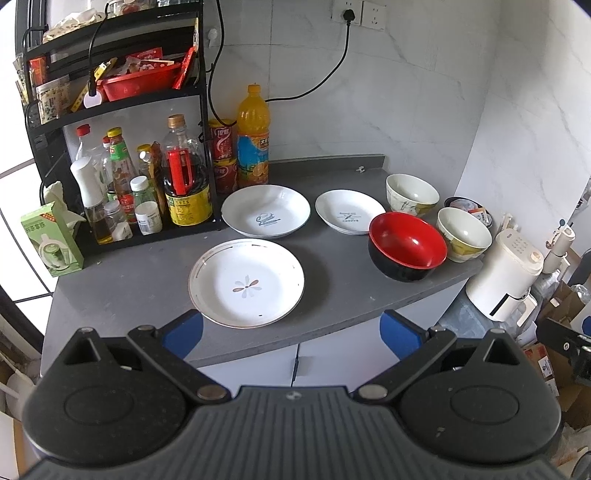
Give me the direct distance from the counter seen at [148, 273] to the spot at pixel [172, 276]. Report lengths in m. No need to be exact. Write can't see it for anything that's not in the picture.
0.05
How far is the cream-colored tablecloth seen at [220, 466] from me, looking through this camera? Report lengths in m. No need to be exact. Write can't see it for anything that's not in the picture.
can't see it
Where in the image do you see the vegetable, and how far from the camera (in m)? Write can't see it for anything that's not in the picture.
can't see it
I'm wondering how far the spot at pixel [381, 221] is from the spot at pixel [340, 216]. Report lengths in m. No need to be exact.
0.13
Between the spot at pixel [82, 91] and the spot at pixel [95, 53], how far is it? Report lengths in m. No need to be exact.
0.10
